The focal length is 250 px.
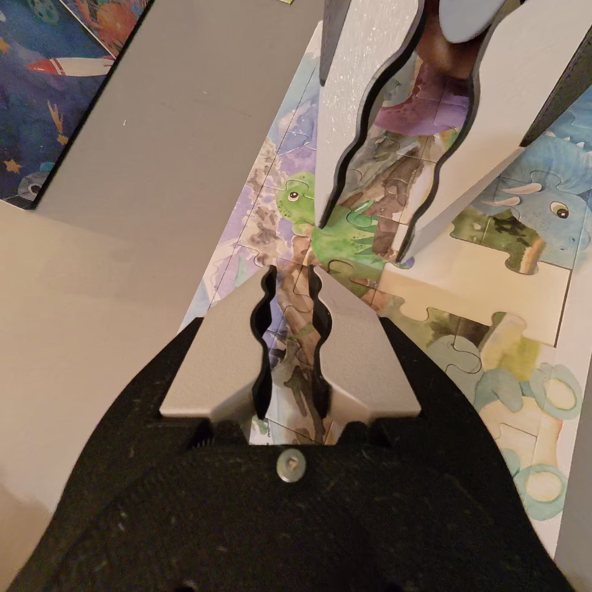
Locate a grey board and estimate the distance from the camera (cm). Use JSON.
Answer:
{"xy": [160, 128], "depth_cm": 19.6}

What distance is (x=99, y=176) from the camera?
19.4 centimetres

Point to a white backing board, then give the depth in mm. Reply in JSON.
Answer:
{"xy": [575, 333], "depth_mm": 130}

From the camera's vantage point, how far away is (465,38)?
106 mm

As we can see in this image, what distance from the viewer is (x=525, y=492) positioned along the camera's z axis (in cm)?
11.9

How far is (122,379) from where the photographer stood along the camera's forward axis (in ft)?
0.515

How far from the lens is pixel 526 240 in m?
0.143

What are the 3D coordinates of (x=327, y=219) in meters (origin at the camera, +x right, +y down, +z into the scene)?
(0.019, -0.045, 0.147)

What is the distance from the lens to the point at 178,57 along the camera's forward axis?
0.687ft

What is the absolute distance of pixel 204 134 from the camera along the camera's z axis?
0.189 metres

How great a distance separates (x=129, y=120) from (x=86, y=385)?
20.5 centimetres

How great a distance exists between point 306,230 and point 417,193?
73mm

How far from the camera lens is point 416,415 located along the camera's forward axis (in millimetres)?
64

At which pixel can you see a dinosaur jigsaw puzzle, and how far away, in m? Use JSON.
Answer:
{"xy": [346, 243], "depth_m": 0.156}

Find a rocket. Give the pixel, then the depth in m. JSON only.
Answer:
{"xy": [80, 67], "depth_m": 0.198}

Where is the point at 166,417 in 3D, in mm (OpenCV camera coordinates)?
(-33, 31, 63)

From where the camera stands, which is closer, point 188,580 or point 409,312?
point 188,580

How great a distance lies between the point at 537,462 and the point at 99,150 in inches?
13.70

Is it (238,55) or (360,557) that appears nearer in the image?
(360,557)

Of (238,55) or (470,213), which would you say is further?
(238,55)

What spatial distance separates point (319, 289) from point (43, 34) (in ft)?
0.896
